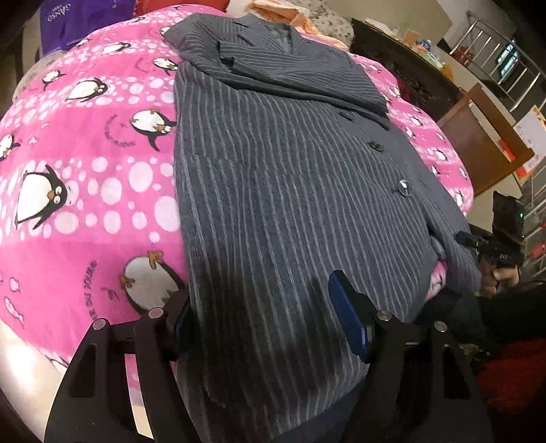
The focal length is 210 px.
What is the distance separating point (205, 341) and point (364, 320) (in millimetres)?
71

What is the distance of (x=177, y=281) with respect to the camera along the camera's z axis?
0.352 feet

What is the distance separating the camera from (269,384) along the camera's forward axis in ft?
0.271

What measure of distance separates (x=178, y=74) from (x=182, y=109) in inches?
2.56

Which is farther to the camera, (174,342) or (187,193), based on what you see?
(187,193)

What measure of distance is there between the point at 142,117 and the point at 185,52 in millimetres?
123

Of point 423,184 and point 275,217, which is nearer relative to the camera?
point 275,217

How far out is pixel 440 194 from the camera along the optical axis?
273mm

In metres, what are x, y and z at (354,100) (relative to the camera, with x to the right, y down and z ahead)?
(0.137, -0.199, 0.279)

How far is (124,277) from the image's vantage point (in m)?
0.094

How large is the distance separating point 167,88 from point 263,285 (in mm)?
224

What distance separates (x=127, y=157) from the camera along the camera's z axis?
0.411ft

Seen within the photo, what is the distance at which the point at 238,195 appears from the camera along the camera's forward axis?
13.8 cm

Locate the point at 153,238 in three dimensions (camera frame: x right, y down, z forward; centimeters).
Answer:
(-7.0, 1.0, 11.2)

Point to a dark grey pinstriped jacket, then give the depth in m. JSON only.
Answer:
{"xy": [283, 177], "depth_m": 0.162}

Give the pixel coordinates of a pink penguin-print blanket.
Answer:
(85, 163)

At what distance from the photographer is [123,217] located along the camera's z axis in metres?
0.108

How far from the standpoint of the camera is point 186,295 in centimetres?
8.6

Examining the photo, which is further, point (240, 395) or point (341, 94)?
point (341, 94)
